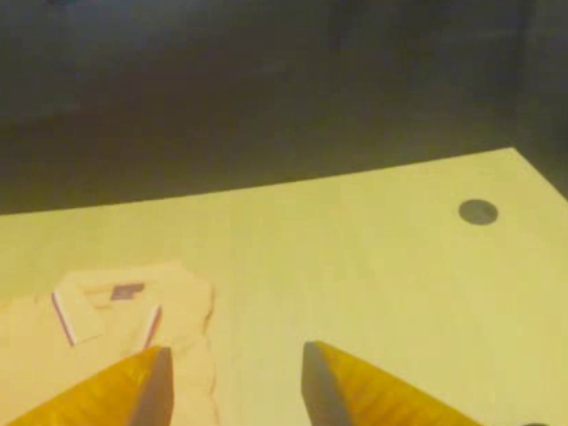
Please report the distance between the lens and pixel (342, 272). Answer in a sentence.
Pixel (342, 272) has a depth from the camera of 0.504 m.
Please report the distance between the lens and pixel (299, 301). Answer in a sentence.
Pixel (299, 301) has a depth from the camera of 0.472 m.
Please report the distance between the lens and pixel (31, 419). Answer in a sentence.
Pixel (31, 419) has a depth from the camera of 0.091 m.
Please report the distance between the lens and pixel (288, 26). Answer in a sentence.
Pixel (288, 26) has a depth from the camera of 0.528 m.
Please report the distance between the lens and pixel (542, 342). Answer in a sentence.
Pixel (542, 342) has a depth from the camera of 0.367 m.
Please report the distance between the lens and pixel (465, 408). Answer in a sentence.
Pixel (465, 408) has a depth from the camera of 0.329 m.
